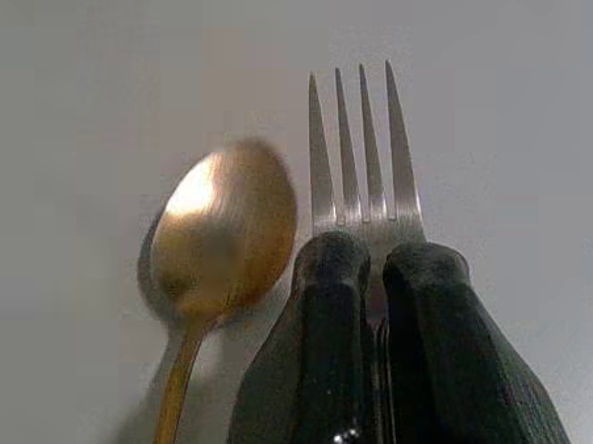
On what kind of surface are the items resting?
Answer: They are resting on a plain, pale grey surface.
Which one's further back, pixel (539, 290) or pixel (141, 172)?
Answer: pixel (141, 172)
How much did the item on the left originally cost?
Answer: The photo cannot show this.
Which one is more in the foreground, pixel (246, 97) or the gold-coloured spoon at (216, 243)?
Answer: the gold-coloured spoon at (216, 243)
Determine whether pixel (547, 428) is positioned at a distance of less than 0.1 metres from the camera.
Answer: yes
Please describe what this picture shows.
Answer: The picture shows a gold-coloured spoon on the left beside a silver-coloured four-pronged fork, with two dark gripper fingers positioned over the fork.
